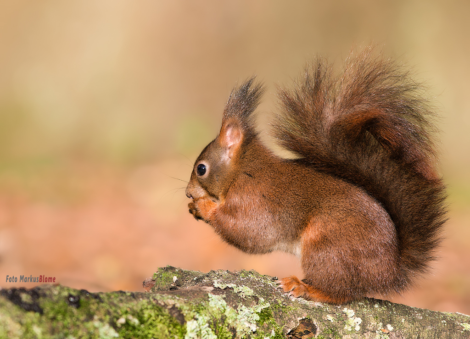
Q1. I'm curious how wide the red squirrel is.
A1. 7.7 in

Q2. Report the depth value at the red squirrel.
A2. 15.8 in

